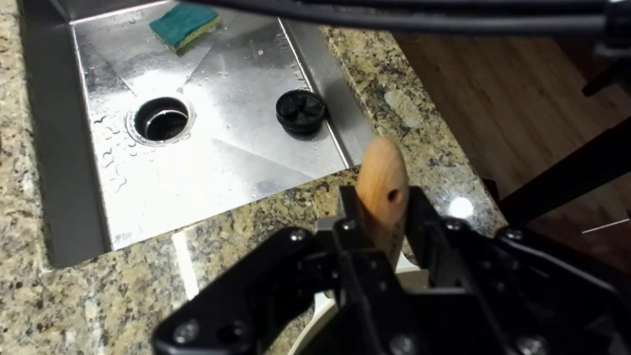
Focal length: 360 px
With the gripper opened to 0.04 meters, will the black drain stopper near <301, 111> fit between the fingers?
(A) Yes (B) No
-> B
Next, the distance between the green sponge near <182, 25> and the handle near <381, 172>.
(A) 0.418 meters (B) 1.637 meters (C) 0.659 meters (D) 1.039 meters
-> C
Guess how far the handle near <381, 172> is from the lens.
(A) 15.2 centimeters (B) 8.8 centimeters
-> A
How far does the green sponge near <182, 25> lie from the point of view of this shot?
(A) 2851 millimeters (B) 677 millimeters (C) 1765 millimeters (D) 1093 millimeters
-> B
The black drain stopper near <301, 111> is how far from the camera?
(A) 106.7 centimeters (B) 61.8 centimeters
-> B
